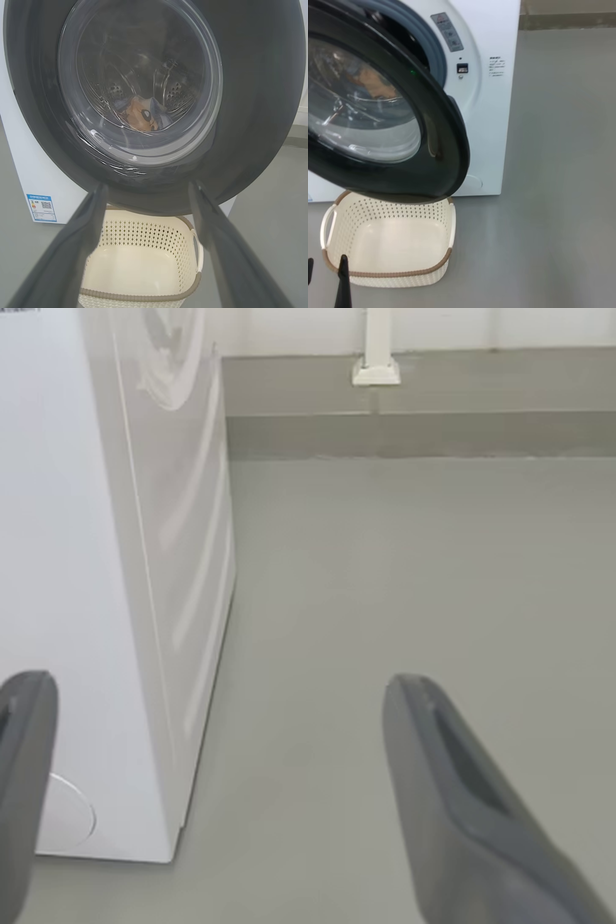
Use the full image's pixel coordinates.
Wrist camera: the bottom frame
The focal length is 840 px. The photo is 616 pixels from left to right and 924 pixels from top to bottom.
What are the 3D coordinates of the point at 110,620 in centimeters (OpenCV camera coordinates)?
(-11.6, 0.3, 47.5)

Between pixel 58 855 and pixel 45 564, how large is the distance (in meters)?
0.29

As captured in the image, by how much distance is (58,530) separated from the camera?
0.44 meters

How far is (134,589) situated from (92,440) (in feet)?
0.34

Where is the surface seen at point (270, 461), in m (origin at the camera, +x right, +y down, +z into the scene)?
(-0.055, -0.211, 1.130)

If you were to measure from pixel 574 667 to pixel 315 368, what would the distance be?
614 millimetres

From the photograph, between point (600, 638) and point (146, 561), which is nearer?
point (146, 561)

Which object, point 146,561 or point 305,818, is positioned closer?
point 146,561

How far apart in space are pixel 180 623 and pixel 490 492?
0.56 metres

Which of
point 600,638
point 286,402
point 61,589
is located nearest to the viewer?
point 61,589

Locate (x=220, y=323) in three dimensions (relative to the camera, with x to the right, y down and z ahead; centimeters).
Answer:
(-13.0, -42.8, 119.0)

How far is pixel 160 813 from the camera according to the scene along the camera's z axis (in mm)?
575

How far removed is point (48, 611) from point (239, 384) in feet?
2.48

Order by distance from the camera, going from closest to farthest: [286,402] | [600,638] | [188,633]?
[188,633]
[600,638]
[286,402]

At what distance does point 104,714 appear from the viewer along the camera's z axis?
521 millimetres

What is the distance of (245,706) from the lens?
76.0cm

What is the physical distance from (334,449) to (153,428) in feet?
2.10

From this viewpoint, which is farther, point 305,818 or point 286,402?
point 286,402

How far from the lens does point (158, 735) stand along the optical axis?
554mm

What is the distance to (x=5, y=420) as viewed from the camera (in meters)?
0.40

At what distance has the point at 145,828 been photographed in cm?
58.4

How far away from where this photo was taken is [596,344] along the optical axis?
4.099 ft

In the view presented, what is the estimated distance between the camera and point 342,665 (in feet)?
2.64
